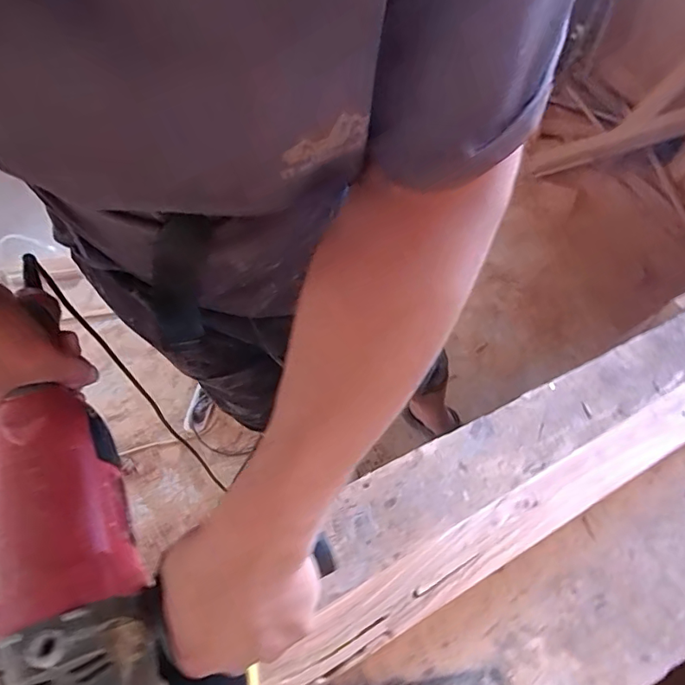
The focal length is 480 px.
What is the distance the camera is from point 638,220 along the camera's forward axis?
1.906m

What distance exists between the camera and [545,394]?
58.8cm

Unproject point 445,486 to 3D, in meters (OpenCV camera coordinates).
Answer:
(0.116, 0.162, 0.517)

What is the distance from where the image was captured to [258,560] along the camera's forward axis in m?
0.262

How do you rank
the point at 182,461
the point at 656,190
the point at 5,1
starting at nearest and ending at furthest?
1. the point at 5,1
2. the point at 182,461
3. the point at 656,190

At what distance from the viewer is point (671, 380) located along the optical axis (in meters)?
0.604

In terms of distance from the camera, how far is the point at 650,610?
443mm

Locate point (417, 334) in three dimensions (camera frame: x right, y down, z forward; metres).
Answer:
(0.038, -0.003, 0.240)

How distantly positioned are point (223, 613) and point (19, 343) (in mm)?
252

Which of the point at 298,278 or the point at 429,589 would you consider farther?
the point at 298,278

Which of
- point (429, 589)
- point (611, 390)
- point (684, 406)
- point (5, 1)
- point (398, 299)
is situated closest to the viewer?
point (5, 1)

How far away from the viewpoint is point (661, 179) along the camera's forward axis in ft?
6.598

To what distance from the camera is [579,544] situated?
1.578ft

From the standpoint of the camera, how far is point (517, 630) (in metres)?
0.435

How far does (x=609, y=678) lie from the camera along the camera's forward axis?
16.18 inches

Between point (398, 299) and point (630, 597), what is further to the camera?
point (630, 597)

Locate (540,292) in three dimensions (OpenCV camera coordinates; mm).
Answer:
(647, -153, 1550)

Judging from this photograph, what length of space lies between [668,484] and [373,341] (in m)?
0.495

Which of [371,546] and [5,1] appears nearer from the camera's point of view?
[5,1]

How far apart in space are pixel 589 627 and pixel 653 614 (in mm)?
68

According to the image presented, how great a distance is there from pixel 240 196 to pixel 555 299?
1507 mm

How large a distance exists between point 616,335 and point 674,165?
962 millimetres

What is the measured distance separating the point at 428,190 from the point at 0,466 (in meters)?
0.344
